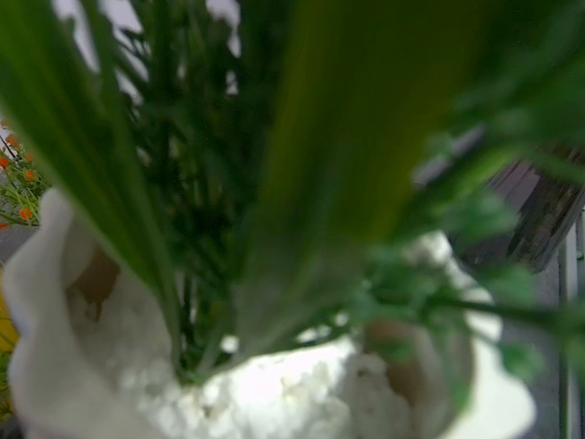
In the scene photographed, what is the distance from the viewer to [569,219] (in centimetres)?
43.7

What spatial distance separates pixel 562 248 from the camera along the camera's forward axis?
1.740ft

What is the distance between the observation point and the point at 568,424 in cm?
36.1

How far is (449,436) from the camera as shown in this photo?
0.194 feet

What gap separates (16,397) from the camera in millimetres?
43

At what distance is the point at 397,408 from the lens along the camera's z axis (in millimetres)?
69

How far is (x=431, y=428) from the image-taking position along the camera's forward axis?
2.57 inches

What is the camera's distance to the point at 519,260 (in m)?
0.463
